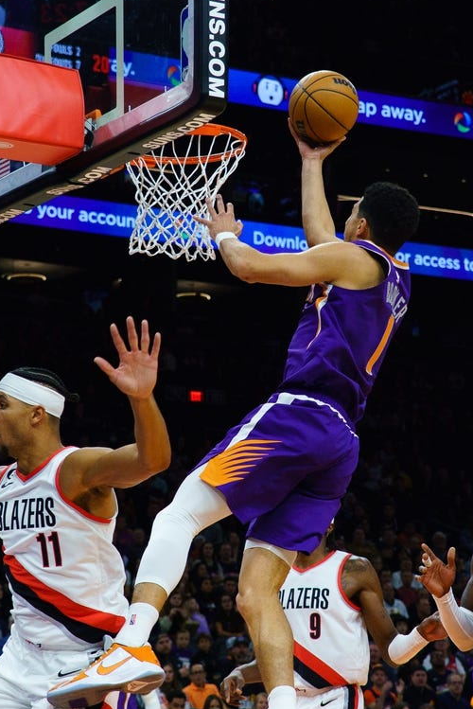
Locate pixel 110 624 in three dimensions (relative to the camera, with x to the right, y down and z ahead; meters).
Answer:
(-0.57, 1.21, 6.06)

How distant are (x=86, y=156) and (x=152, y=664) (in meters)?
3.11

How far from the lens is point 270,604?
5288 millimetres

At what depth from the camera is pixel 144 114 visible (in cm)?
681

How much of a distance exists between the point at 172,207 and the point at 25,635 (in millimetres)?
2802

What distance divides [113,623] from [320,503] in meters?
1.23

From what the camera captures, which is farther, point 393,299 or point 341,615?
point 341,615

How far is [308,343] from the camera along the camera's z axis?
5541mm

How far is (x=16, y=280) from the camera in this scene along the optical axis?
26377mm

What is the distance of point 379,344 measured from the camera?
5605mm

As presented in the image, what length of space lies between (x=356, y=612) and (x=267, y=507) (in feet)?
10.1

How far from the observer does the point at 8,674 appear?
19.7ft

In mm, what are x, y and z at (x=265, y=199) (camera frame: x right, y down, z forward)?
(500, -2687, 23518)

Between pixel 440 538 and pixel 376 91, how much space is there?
759cm

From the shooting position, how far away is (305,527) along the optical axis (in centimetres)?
539

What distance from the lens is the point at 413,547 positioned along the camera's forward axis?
20.5 m

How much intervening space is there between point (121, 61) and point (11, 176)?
1.00m

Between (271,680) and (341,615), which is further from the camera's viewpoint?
(341,615)

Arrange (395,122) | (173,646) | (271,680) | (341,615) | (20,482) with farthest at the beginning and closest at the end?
(395,122) > (173,646) > (341,615) > (20,482) > (271,680)

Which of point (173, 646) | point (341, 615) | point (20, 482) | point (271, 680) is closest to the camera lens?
point (271, 680)

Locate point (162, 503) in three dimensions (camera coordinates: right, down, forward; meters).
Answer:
(-1.04, 2.08, 19.03)

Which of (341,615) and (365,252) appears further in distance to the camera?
(341,615)

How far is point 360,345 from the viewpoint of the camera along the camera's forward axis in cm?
552
